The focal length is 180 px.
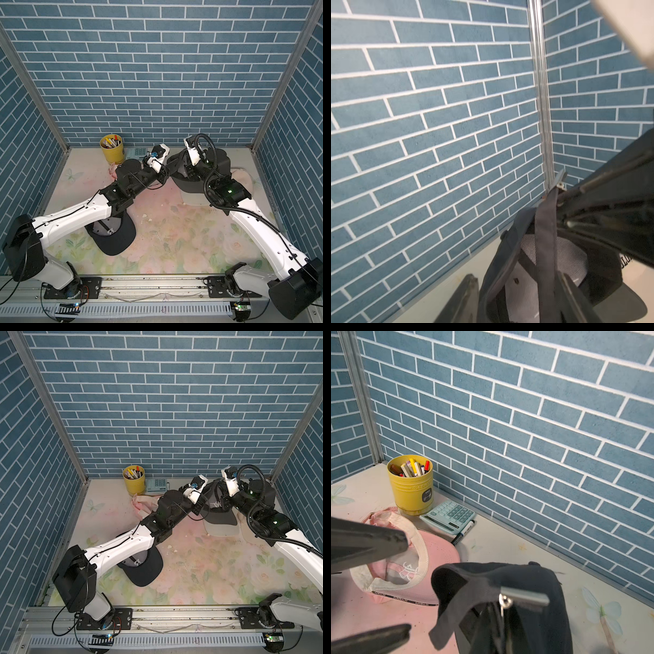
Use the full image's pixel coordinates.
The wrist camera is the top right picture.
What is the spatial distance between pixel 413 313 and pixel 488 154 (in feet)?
1.42

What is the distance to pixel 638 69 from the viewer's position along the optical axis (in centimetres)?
42.4

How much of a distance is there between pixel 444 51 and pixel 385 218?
39.0cm

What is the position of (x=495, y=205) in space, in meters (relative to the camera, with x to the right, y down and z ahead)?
(0.014, 0.150, 0.648)

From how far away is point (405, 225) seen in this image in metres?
0.47

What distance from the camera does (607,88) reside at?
49.5 centimetres

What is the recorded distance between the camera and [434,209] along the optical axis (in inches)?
20.32

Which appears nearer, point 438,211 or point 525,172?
point 438,211

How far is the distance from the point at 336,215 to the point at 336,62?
26.5 cm

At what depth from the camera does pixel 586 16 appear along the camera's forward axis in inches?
19.27

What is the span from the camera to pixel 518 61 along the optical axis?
0.60 m

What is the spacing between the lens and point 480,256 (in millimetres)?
566

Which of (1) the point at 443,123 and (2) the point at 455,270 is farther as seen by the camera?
(2) the point at 455,270

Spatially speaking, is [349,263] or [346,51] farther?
[349,263]

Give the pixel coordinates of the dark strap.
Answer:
[545, 246]

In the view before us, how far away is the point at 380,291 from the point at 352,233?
6.35 inches

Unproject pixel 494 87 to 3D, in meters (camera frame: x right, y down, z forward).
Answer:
(0.010, -0.207, 0.567)

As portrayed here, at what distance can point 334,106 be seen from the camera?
36.9 centimetres
